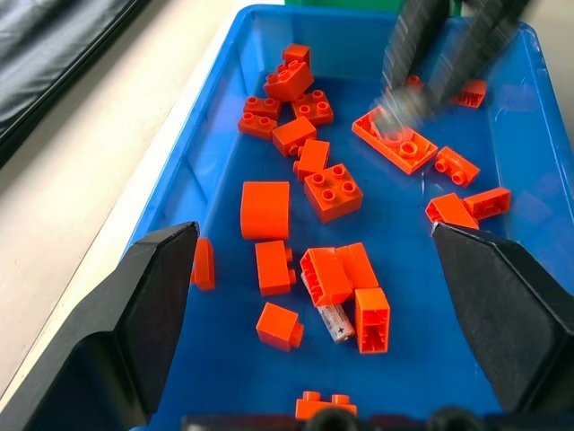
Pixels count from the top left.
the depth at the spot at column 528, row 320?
around 6cm
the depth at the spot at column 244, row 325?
around 20cm
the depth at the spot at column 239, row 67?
around 27cm
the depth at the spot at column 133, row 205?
around 25cm
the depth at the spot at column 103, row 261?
around 23cm
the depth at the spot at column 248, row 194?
around 21cm
